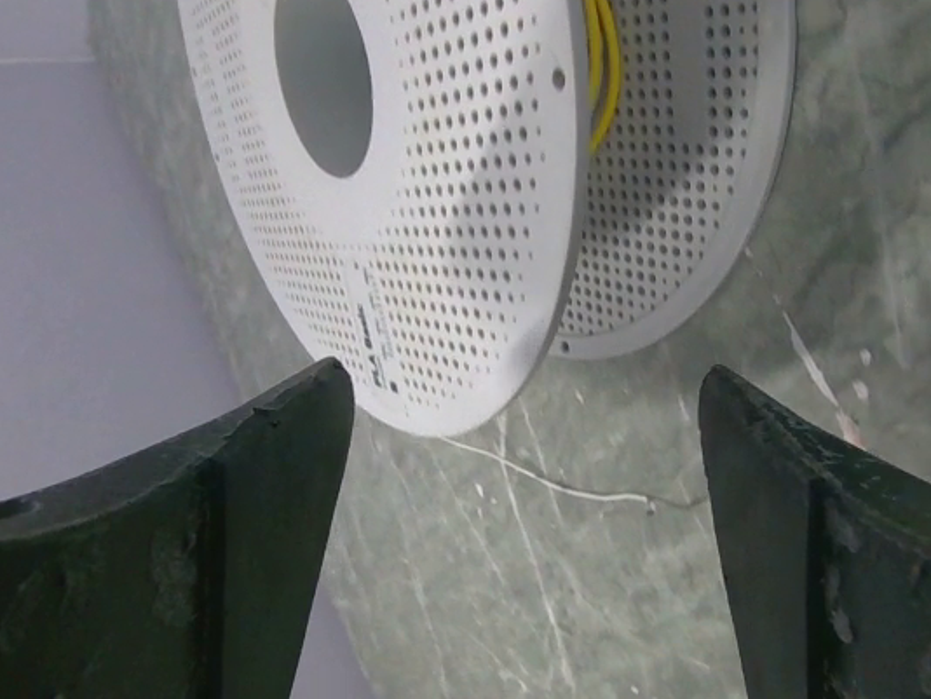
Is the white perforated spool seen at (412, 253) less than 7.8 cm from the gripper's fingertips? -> Yes
